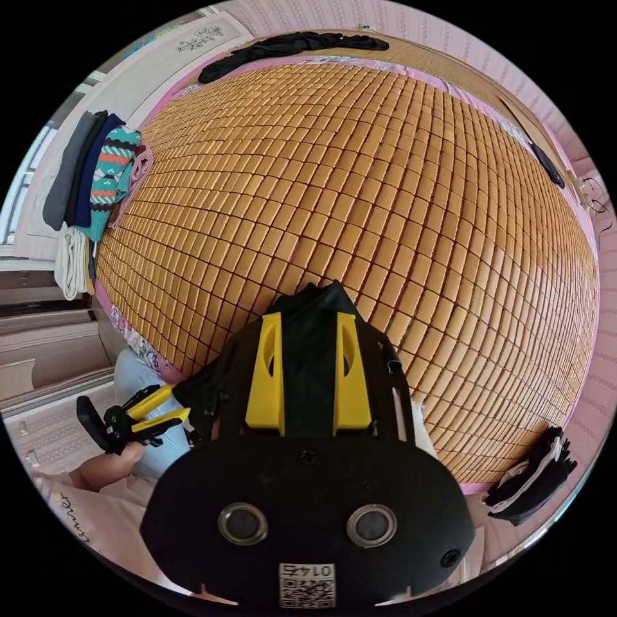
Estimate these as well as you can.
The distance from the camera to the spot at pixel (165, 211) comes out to 27.5 cm.
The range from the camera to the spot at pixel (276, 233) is 24.0 cm.
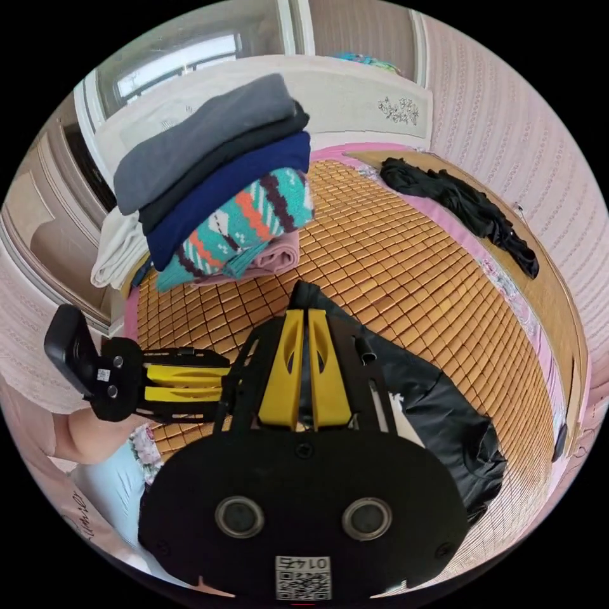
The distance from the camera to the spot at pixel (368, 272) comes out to 35.8 cm.
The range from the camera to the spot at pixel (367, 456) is 4.1 cm.
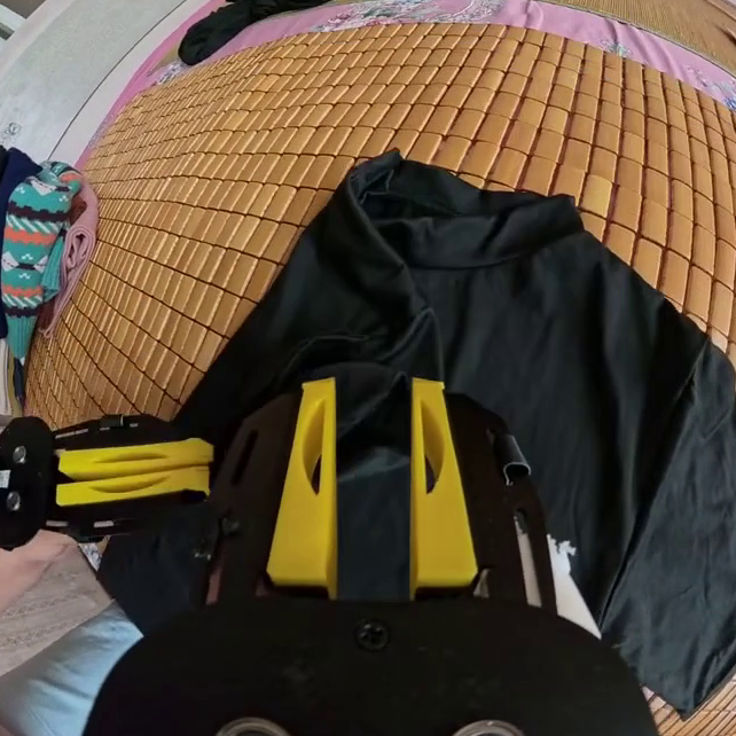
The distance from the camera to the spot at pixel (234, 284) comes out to 30.5 cm.
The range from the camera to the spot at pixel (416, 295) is 22.8 cm.
